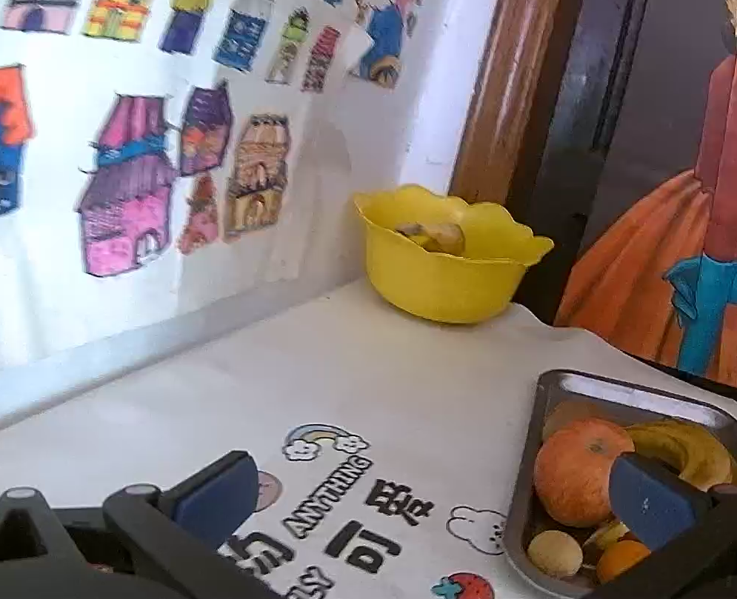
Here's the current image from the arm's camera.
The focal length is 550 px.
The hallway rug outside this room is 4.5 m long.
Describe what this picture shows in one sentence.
A gripper reaches over a white table holding a yellow bowl and a metal tray of fruit, beside a wall covered in colourful drawings of buildings.
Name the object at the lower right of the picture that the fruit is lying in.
It is a metal tray.
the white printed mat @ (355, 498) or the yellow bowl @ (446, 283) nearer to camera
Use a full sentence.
Checking the white printed mat @ (355, 498) against the yellow bowl @ (446, 283), the one with less depth is the white printed mat.
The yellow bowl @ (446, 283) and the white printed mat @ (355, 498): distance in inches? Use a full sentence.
The direct distance between the yellow bowl @ (446, 283) and the white printed mat @ (355, 498) works out to 11.4 in.
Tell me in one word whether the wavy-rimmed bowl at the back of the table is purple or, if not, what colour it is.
Yellow
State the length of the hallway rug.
4.5 m
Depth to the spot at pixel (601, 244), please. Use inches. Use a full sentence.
The spot at pixel (601, 244) appears at a camera distance of 34.6 in.
